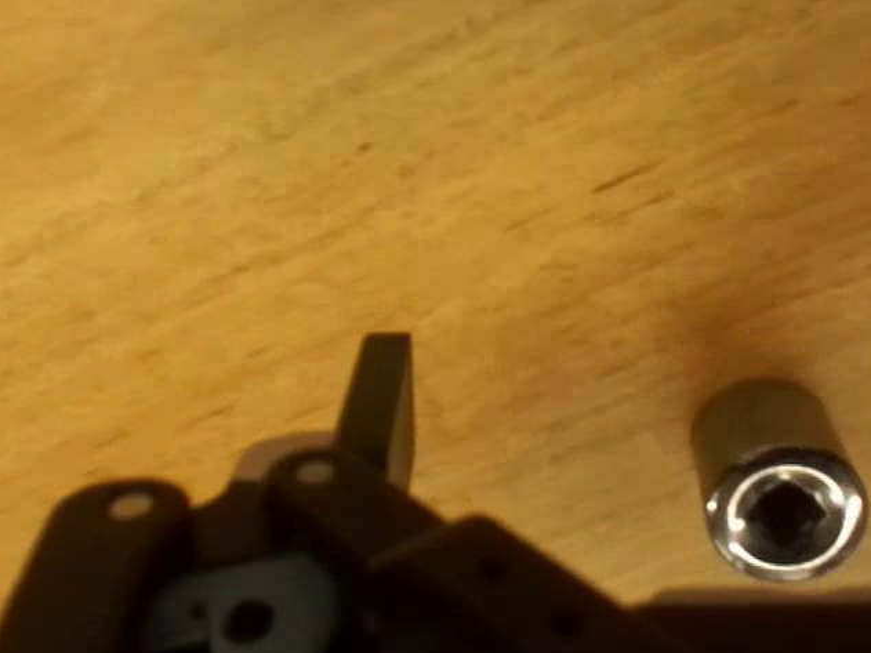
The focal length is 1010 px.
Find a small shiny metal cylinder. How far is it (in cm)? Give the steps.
Position in the image: (786, 499)
Edges: (726, 390), (818, 575)
Apparent size = √((818 - 726)² + (575 - 390)²) = 207 px
Actual size ≈ 3.6 cm
Distance from the camera = focal length · actual size / apparent size = 1010 · 3.6 / 207 = 17.6 cm
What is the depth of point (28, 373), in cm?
20.6
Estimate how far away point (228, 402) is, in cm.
20.3
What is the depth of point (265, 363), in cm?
20.0
